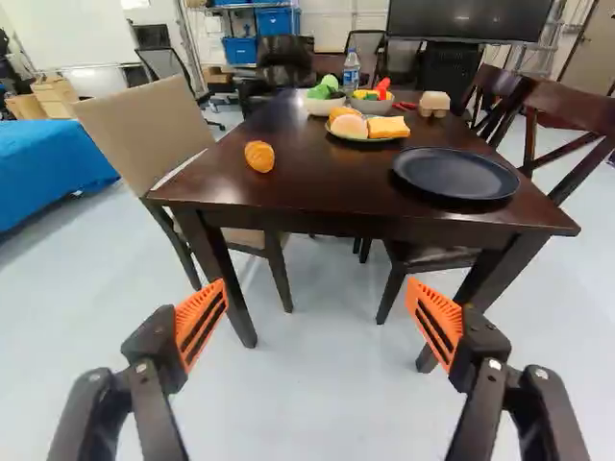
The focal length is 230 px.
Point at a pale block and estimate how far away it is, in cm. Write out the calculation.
Position in the image: (434, 104)
Edge pixels: (434, 91), (434, 116)
Apparent size = 116 - 91 = 25 px
Real size ≈ 8.8 cm
Distance = focal length × real size / apparent size = 230 × 8.8 / 25 = 81.0 cm
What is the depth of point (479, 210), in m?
0.402
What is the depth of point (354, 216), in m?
0.411
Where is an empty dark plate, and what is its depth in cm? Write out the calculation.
Position in the image: (455, 174)
Edge pixels: (392, 170), (518, 178)
Apparent size = √((518 - 392)² + (178 - 170)²) = 126 px
Real size ≈ 25.9 cm
Distance = focal length × real size / apparent size = 230 × 25.9 / 126 = 47.3 cm
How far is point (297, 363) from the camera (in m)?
0.869
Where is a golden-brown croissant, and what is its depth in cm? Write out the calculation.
Position in the image: (259, 157)
Edge pixels: (244, 157), (274, 157)
Apparent size = 274 - 244 = 30 px
Real size ≈ 6.8 cm
Distance = focal length × real size / apparent size = 230 × 6.8 / 30 = 52.1 cm
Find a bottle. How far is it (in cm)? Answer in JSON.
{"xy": [351, 68], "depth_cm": 88.1}
